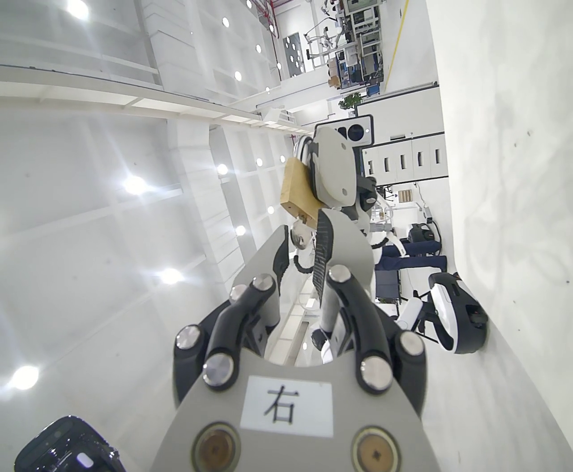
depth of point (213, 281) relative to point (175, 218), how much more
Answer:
0.64 metres
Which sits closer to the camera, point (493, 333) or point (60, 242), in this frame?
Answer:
point (493, 333)
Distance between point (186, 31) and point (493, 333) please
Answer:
6.57 metres
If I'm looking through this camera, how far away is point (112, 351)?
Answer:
2.87 metres
